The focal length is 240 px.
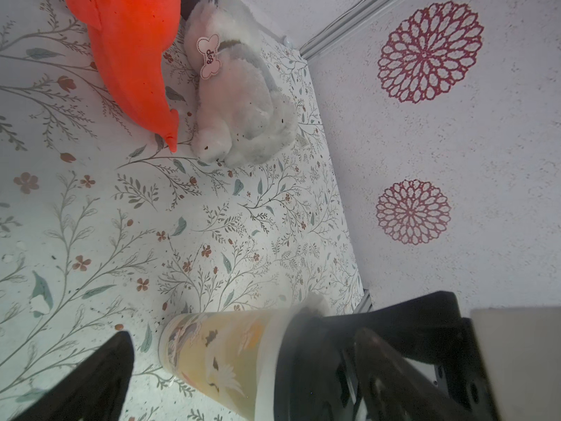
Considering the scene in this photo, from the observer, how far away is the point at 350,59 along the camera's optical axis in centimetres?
73.1

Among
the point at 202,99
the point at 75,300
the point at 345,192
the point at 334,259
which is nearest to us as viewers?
the point at 75,300

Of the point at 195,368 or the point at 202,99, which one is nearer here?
the point at 195,368

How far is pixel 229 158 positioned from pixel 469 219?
2.025ft

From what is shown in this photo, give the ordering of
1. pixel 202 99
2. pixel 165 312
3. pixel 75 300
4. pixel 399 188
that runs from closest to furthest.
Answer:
pixel 75 300 < pixel 165 312 < pixel 202 99 < pixel 399 188

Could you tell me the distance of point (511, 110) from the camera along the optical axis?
0.578 metres

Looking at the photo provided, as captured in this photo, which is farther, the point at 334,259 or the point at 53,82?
the point at 334,259

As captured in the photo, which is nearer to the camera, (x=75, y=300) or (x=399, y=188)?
(x=75, y=300)

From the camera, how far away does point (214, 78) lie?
308mm

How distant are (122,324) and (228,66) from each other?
0.307 meters

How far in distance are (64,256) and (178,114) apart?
22.0cm

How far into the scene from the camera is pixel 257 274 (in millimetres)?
399

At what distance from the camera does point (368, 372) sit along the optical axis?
3.40 inches

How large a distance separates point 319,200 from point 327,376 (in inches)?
20.43

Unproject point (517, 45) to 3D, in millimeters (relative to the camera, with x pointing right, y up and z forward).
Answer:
(486, 321, 556)

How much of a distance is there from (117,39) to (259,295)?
36.5 centimetres

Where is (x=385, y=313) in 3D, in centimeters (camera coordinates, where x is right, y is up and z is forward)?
(6.4, -6.0, 15.7)

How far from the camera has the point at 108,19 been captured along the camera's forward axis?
20.4 centimetres

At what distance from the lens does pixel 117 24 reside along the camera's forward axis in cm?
20.7

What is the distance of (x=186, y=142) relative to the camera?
325 mm

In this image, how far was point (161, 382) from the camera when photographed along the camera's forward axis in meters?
0.241

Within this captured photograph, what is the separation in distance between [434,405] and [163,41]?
341mm

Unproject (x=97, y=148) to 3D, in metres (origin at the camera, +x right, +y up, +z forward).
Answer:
(-0.197, 0.062, 0.229)
